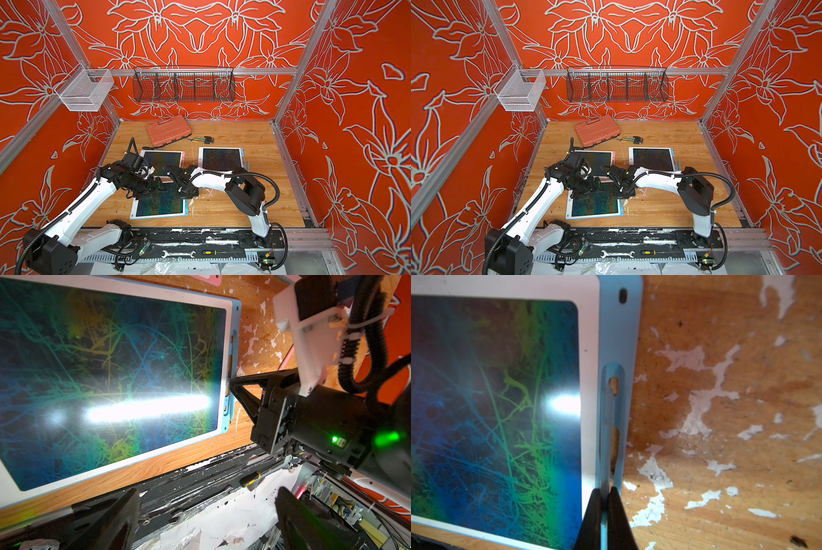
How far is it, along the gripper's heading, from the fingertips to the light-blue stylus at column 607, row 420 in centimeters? 1.2
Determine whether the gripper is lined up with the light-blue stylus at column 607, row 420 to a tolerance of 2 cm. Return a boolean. False
